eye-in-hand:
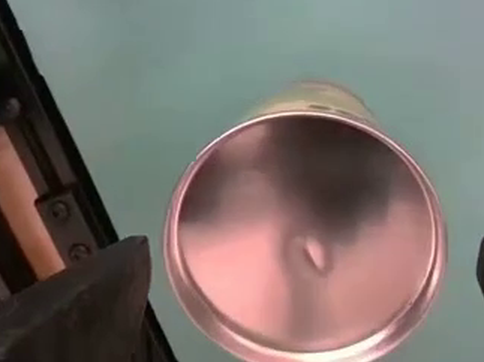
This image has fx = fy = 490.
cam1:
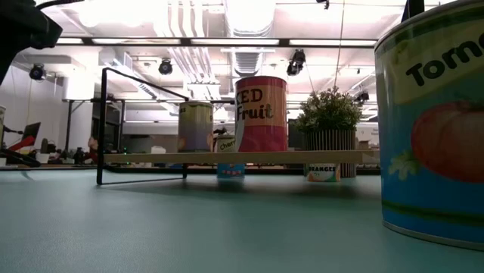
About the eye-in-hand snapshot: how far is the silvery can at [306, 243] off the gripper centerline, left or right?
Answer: Close to 2 millimeters left.
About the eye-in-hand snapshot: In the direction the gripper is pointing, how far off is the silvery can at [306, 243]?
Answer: Around 9 millimeters forward.
